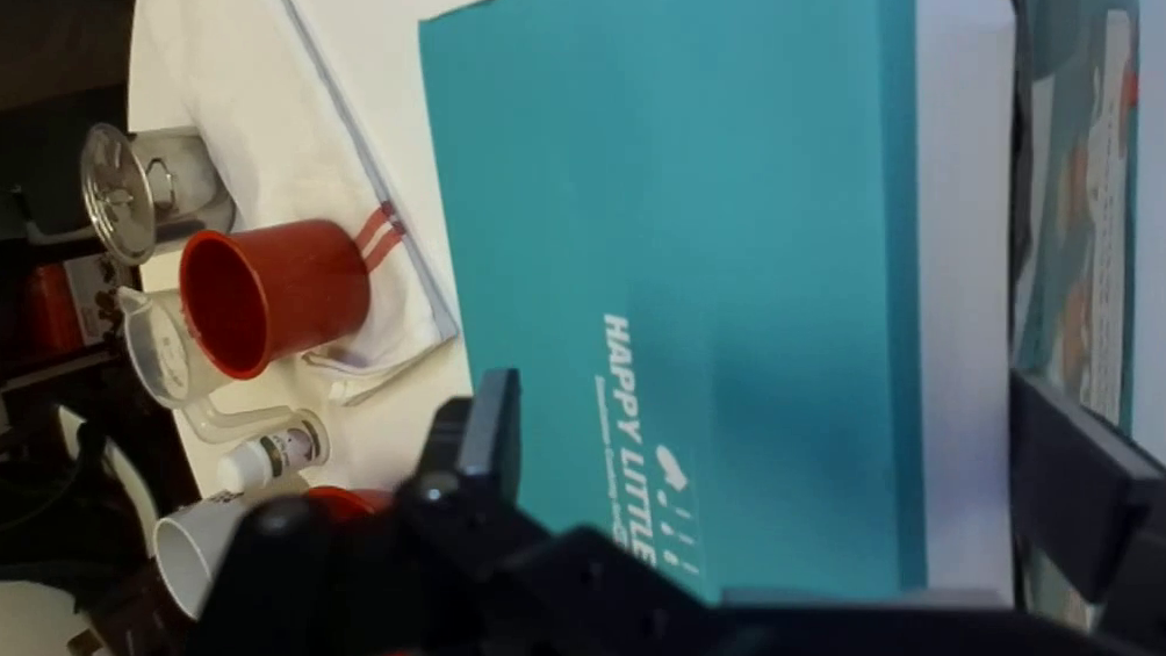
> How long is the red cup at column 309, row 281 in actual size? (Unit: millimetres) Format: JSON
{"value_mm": 119}
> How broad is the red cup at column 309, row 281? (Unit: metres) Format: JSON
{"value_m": 0.079}
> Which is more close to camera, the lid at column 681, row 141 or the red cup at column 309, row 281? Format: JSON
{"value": "lid"}
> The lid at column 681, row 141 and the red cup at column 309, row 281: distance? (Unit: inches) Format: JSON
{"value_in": 15.0}
